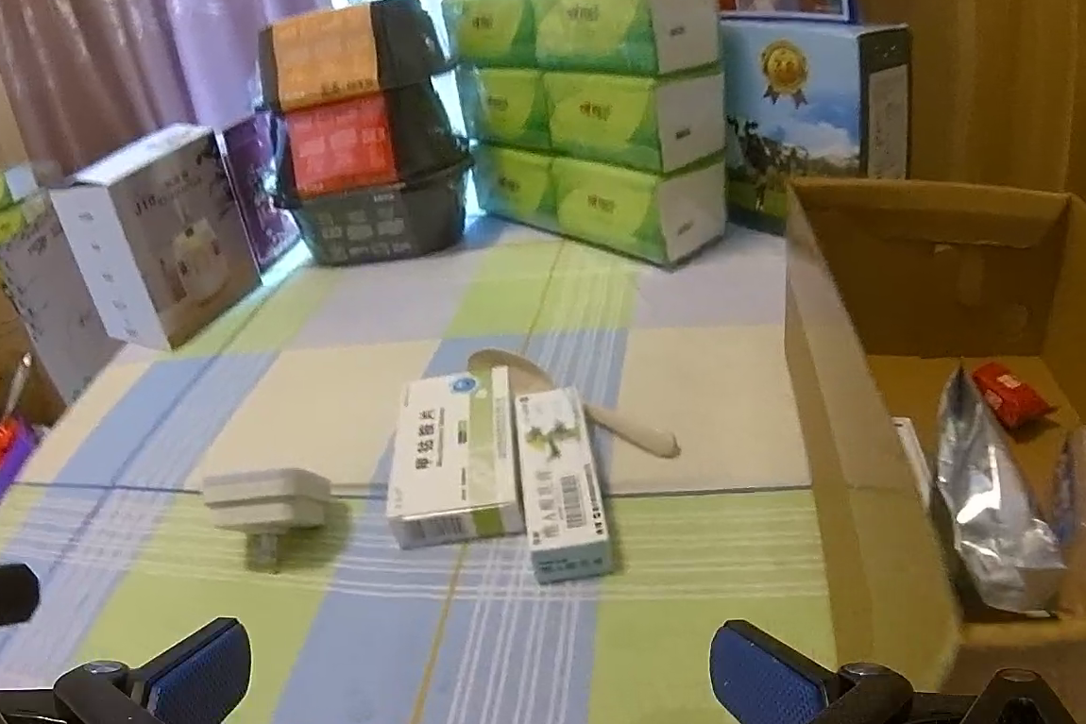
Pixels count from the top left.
**Question:** If the beige spoon at (527,379) were moved to the other side of the red packet at (1009,396), which way would it travel in the picture, left or right?
**Answer:** right

**Question:** Which way would a fan aimed from the beige spoon at (527,379) at the red packet at (1009,396) push the air, right or left as seen by the camera?
**Answer:** right

**Question:** Does the cardboard box at (154,227) appear somewhere other than left of the photo's centre?
**Answer:** no

